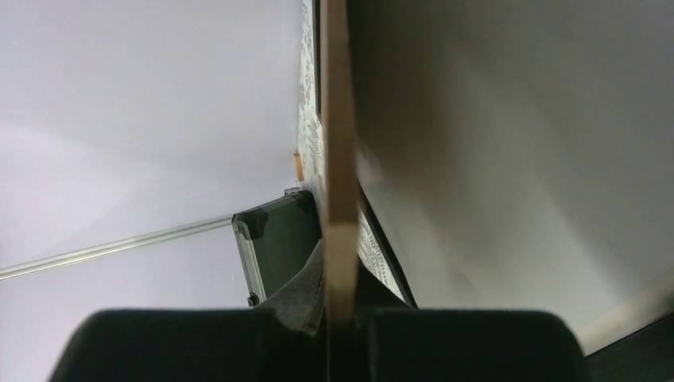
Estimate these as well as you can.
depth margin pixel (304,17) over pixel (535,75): 15 in
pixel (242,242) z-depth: 25 in
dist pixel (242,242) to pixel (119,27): 15 in
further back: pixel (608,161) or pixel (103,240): pixel (103,240)
